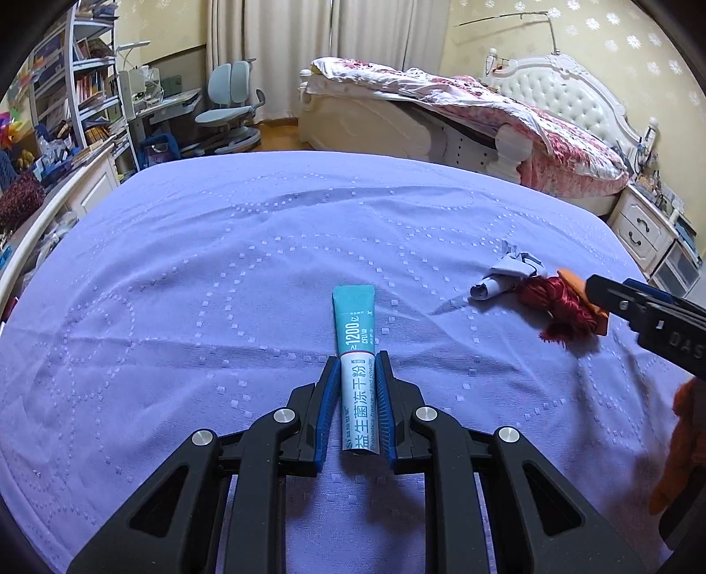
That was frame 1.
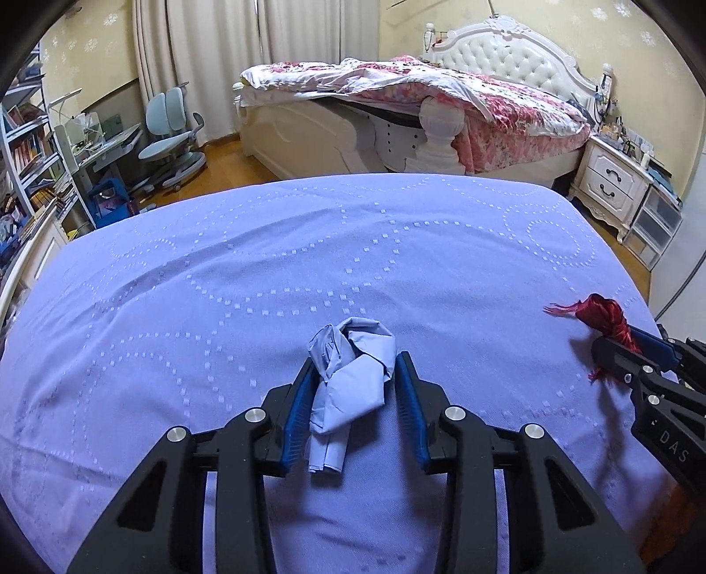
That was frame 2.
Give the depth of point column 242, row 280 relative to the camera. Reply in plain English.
The depth of point column 242, row 280 is 169 millimeters.
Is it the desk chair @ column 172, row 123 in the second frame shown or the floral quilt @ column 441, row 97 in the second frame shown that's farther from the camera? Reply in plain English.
Between the desk chair @ column 172, row 123 in the second frame shown and the floral quilt @ column 441, row 97 in the second frame shown, the one lying at greater depth is the desk chair.
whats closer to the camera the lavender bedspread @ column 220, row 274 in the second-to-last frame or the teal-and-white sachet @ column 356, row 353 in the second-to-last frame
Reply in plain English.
Comparing the lavender bedspread @ column 220, row 274 in the second-to-last frame and the teal-and-white sachet @ column 356, row 353 in the second-to-last frame, the smaller distance from the camera belongs to the teal-and-white sachet.
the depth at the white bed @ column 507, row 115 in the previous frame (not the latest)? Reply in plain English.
The scene depth at the white bed @ column 507, row 115 in the previous frame (not the latest) is 420 millimeters.
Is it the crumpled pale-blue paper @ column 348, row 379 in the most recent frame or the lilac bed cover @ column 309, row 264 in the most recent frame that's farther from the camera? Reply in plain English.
From the camera's viewpoint, the farther of the crumpled pale-blue paper @ column 348, row 379 in the most recent frame and the lilac bed cover @ column 309, row 264 in the most recent frame is the lilac bed cover.
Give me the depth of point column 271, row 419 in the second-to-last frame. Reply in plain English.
Along the camera's viewing axis, point column 271, row 419 in the second-to-last frame is 74 millimeters out.
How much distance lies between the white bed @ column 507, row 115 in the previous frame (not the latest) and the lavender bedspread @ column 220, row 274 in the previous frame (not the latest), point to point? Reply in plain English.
A straight line from the white bed @ column 507, row 115 in the previous frame (not the latest) to the lavender bedspread @ column 220, row 274 in the previous frame (not the latest) would be 621 millimeters long.
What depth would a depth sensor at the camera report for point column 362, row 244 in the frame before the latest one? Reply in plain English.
The photo places point column 362, row 244 in the frame before the latest one at a depth of 189 millimeters.
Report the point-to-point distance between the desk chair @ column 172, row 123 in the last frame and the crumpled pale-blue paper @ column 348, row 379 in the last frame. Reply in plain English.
From the desk chair @ column 172, row 123 in the last frame to the crumpled pale-blue paper @ column 348, row 379 in the last frame it is 2412 millimeters.
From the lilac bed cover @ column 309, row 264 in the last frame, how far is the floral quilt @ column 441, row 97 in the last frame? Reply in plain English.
The actual distance between the lilac bed cover @ column 309, row 264 in the last frame and the floral quilt @ column 441, row 97 in the last frame is close to 437 millimeters.
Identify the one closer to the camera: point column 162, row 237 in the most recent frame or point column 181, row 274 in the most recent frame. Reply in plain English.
Of point column 162, row 237 in the most recent frame and point column 181, row 274 in the most recent frame, the shallower in depth is point column 181, row 274 in the most recent frame.
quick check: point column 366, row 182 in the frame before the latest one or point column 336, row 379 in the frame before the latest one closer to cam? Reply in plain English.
Looking at point column 366, row 182 in the frame before the latest one and point column 336, row 379 in the frame before the latest one, the camera sits closer to point column 336, row 379 in the frame before the latest one.
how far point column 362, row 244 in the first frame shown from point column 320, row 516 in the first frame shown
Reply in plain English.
A straight line from point column 362, row 244 in the first frame shown to point column 320, row 516 in the first frame shown would be 166 millimeters long.
